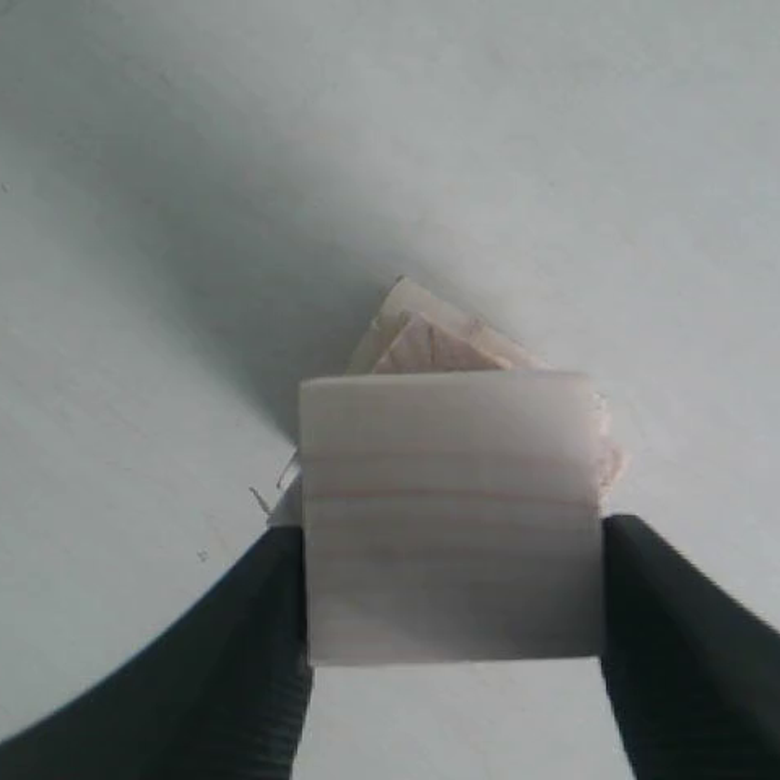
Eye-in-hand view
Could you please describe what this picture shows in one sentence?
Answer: Two dark gripper fingers hold a pale, pinkish block with faint stripes above some other pale pinkish pieces on a light grey-white surface.
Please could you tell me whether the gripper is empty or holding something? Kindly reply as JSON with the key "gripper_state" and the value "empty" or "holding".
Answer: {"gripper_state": "holding"}
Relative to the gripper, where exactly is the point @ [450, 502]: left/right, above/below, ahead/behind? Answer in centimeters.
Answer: left by 0.0 centimetres, then up by 1.6 centimetres, then back by 0.3 centimetres
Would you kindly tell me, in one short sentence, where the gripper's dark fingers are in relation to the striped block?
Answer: The dark fingers are on either side of the striped block.
